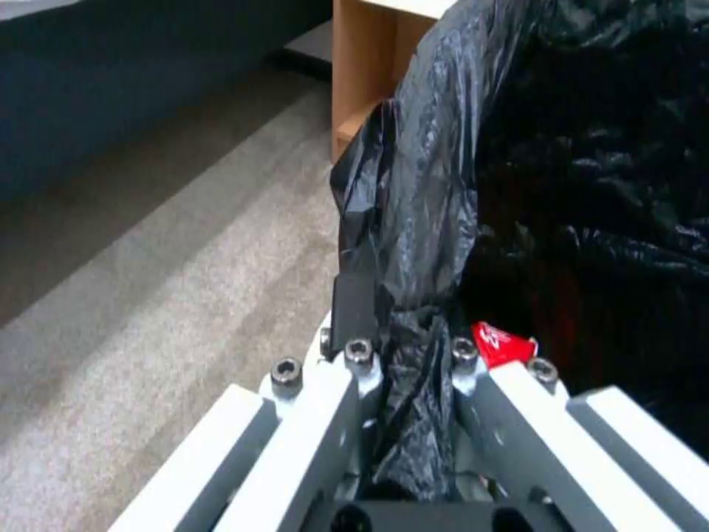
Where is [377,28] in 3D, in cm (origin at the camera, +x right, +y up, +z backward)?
(5.6, 40.0, -81.1)

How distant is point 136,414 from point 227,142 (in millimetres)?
554

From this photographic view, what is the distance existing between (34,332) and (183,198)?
30.2cm

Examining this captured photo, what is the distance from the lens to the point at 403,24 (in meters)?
0.899

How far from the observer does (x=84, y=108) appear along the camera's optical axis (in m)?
0.445

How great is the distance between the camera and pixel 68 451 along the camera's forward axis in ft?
1.434

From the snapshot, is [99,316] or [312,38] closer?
[99,316]

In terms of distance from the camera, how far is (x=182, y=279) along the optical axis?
61.1 cm

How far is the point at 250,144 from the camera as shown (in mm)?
875

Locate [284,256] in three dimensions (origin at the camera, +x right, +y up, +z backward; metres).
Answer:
(-0.123, 0.011, -0.652)

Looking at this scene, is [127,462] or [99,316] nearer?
[127,462]

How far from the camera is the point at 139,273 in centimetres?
61.6

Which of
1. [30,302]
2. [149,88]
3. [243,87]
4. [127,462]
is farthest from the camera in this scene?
[243,87]

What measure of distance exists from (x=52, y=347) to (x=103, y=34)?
34.0 centimetres

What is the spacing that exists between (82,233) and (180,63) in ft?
1.080

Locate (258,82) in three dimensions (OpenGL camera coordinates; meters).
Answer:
(-0.288, 0.415, -1.092)

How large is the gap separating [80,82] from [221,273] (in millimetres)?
278

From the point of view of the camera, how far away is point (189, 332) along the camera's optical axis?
1.794 feet

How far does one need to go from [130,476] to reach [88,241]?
1.269 feet

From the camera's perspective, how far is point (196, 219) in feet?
2.307

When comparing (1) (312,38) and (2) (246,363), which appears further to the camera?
(1) (312,38)

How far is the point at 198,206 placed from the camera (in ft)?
2.389

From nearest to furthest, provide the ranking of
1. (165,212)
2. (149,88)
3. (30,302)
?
(149,88), (30,302), (165,212)
